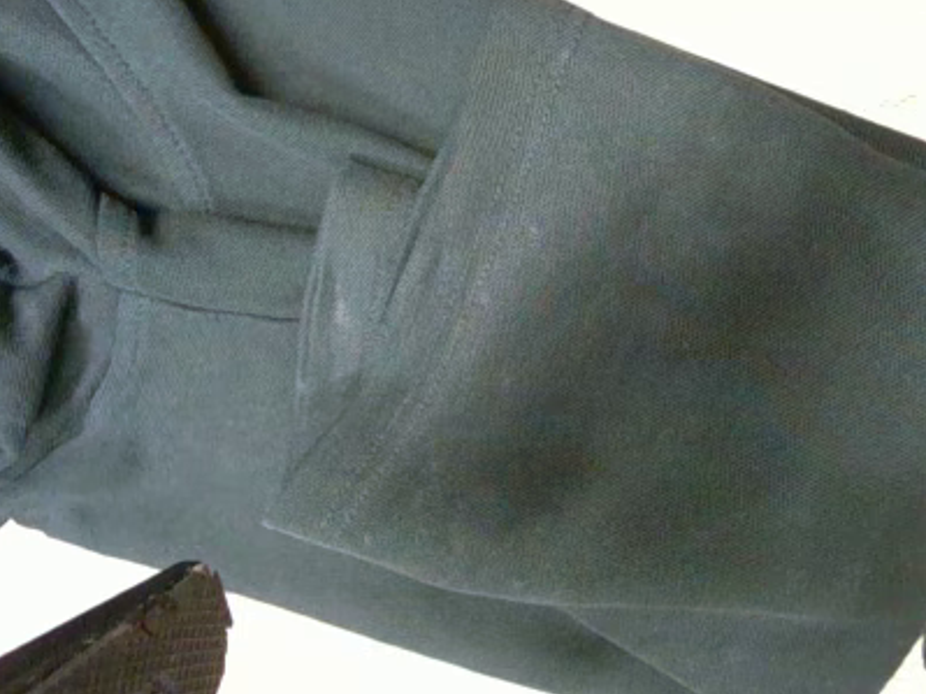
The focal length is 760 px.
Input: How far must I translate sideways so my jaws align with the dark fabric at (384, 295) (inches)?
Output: 1.9in left to line up with the dark fabric at (384, 295).
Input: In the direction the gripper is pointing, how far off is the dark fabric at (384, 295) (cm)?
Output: Roughly 10.4cm ahead of the tips.
